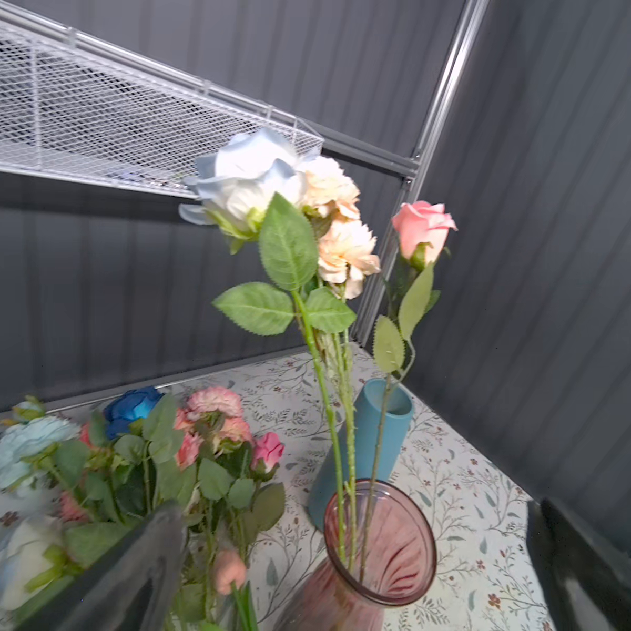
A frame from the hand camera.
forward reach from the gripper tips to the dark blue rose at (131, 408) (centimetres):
25.5
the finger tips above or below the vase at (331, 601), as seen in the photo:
above
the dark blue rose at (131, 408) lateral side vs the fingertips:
left
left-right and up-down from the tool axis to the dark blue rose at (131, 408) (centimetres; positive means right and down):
-26.0, 18.6
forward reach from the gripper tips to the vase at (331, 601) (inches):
4.0
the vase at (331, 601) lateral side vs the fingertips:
left
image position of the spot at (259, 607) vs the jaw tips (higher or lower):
lower
